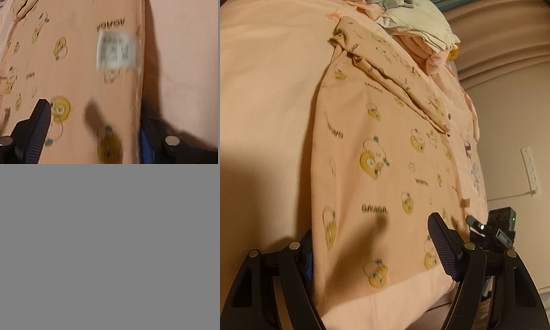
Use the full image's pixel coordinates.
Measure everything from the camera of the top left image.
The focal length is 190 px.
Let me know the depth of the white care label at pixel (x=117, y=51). Approximately 12.7 centimeters.
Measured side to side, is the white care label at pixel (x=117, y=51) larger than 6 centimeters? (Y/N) N
